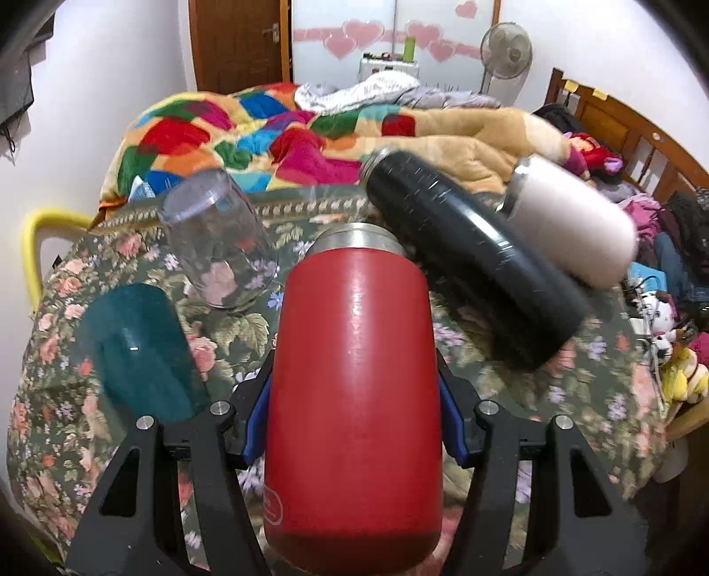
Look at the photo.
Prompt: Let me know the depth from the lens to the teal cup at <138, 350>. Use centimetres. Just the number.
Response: 10.0

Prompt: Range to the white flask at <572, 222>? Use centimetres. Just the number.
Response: 16.2

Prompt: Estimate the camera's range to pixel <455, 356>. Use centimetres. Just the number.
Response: 16.1

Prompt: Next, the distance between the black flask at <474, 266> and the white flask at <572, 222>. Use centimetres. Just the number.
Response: 11.0

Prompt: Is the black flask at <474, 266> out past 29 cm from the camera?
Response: No

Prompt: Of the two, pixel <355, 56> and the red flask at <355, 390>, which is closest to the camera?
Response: red flask at <355, 390>

